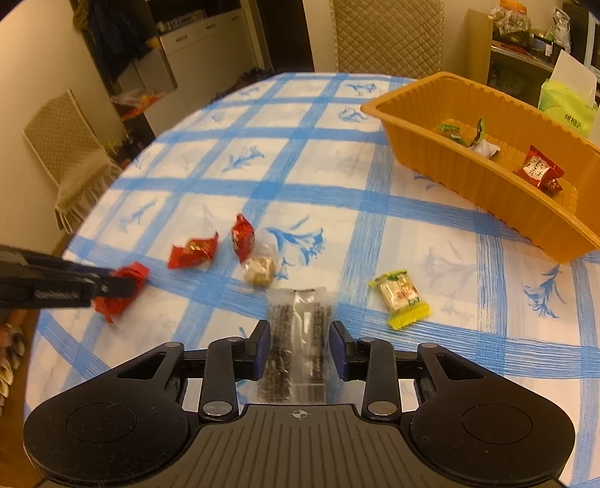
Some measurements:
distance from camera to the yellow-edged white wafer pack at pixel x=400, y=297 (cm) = 18.1
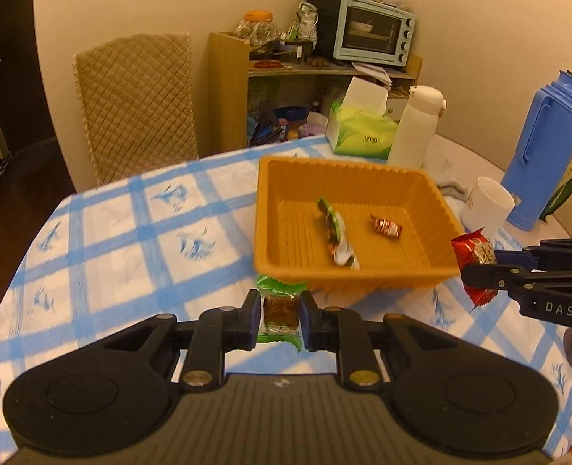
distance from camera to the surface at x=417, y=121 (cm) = 43.1
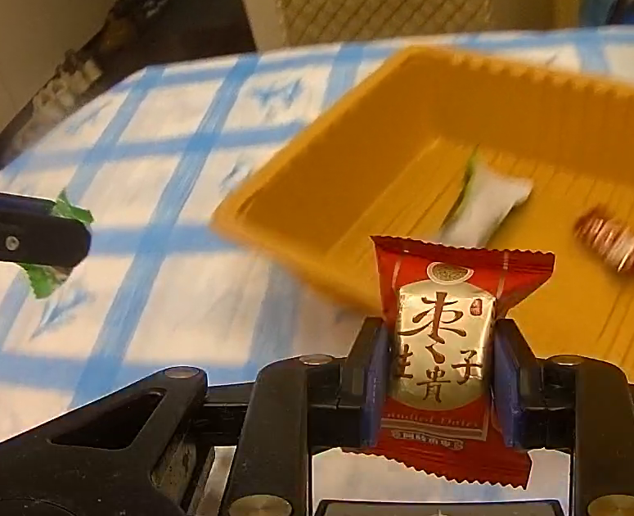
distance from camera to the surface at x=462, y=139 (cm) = 42.5
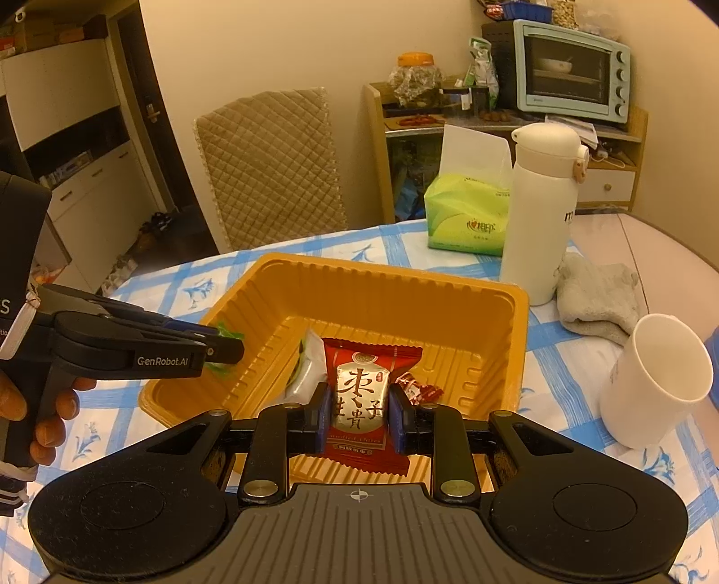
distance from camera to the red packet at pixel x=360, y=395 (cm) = 13.5
